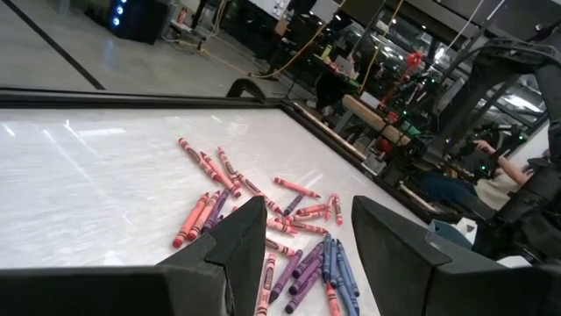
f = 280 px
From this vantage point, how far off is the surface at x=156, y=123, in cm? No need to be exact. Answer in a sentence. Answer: The surface at x=156, y=123 sits 41 centimetres from the camera.
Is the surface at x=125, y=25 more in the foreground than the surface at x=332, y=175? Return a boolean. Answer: False
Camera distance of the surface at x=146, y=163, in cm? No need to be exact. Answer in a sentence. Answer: Relative to the camera, the surface at x=146, y=163 sits at a depth of 33 centimetres.
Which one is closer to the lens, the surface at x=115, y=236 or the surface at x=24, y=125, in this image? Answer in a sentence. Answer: Of the surface at x=115, y=236 and the surface at x=24, y=125, nearest the camera position is the surface at x=115, y=236.
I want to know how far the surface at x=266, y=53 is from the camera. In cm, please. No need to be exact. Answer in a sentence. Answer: Relative to the camera, the surface at x=266, y=53 sits at a depth of 329 centimetres.
